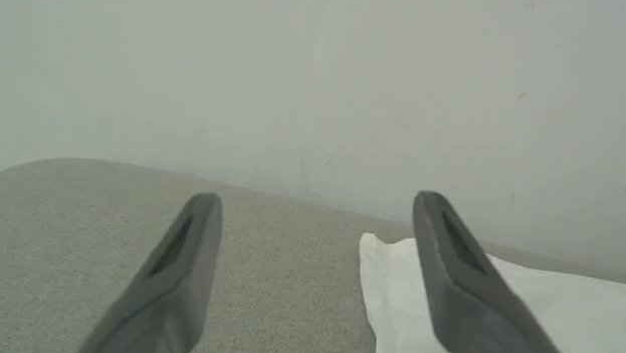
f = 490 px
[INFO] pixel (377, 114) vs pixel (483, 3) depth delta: 0.085 m
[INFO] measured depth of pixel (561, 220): 0.593 m
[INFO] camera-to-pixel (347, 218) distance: 0.469 m
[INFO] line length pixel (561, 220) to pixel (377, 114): 0.259 m
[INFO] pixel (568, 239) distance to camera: 0.602 m
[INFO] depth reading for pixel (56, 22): 0.632 m
